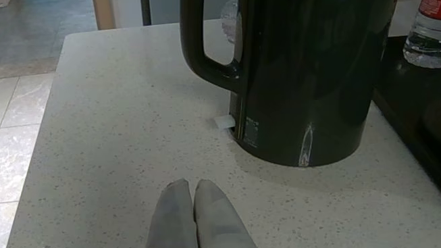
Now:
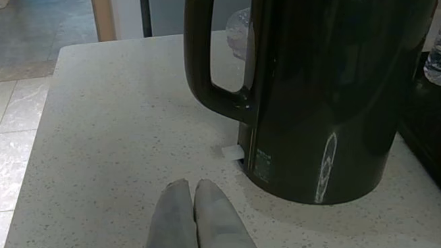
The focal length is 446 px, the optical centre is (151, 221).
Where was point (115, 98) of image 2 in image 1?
[117, 79]
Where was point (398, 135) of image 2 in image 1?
[374, 107]
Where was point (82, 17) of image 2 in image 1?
[83, 15]
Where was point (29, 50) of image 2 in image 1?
[30, 47]
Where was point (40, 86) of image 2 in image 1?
[42, 82]
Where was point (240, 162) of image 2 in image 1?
[231, 130]
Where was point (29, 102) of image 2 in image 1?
[31, 97]
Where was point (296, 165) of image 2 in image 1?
[281, 129]
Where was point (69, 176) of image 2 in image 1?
[75, 145]
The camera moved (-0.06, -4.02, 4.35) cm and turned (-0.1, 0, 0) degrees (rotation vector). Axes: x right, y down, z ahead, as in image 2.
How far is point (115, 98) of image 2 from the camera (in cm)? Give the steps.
Match in image 1: (117, 79)
Lens distortion: small
Corrected for the turn = (117, 79) rotated by (0.1, 0, 0) degrees = (117, 78)
Shift in y = 78 − 98 = -20 px
Pixels from centre = 78 − 221 = -143 px
Depth = (focal length × move down − pixels from centre × move ahead) / shift = (446 × (-4.02) − (-143) × 4.35) / (-20) = (-1792.92 − (-622.05)) / (-20) = -1170.87 / (-20) = 58.5 cm
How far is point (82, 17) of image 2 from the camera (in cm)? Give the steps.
Match in image 1: (83, 15)
Lens distortion: small
Corrected for the turn = (83, 15) rotated by (0.1, 0, 0) degrees = (83, 14)
Shift in y = 14 − 17 = -3 px, too small to triangulate
Estimated depth ≈ 348.3 cm
